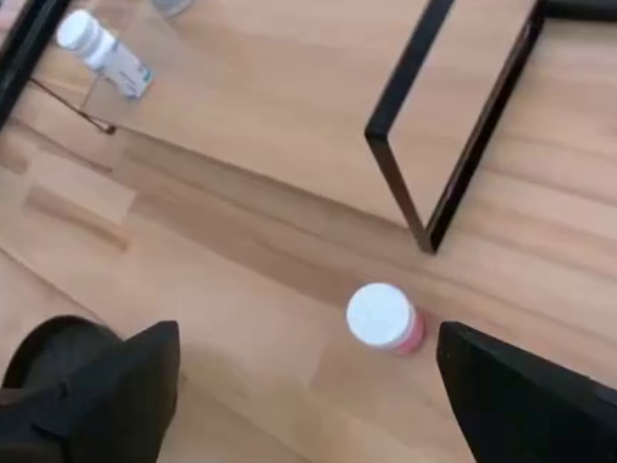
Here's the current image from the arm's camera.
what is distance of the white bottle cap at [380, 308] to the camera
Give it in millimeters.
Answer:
~280 mm
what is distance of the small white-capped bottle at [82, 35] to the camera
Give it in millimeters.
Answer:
~412 mm
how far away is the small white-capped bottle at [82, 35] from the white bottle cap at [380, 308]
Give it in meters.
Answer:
~0.352 m
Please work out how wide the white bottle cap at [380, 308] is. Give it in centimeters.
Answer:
~4.0 cm
